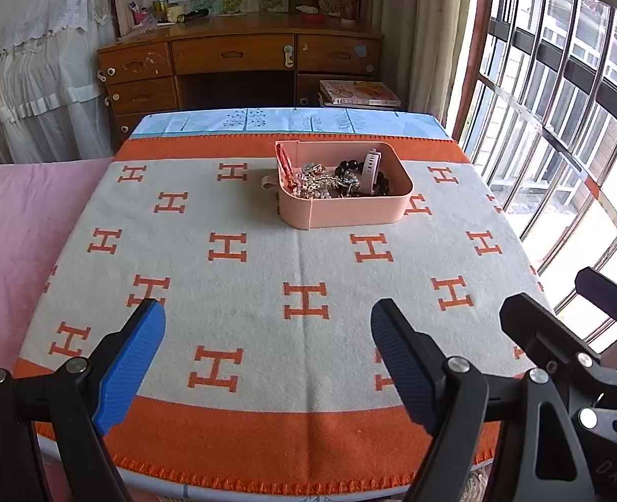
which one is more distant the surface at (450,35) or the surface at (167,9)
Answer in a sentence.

Checking the surface at (450,35) against the surface at (167,9), the farther from the camera turns out to be the surface at (167,9).

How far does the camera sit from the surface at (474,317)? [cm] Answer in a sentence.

Measured from the camera, the surface at (474,317) is 32.2 centimeters away.

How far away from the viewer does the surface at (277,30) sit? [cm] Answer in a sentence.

Measured from the camera, the surface at (277,30) is 94.2 centimeters away.

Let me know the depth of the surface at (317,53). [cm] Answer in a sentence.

In camera coordinates, the surface at (317,53) has a depth of 102.3 centimeters.

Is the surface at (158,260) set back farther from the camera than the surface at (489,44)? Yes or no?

No.

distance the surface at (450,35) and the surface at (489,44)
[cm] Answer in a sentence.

The Euclidean distance from the surface at (450,35) to the surface at (489,44) measures 29.1 centimeters.

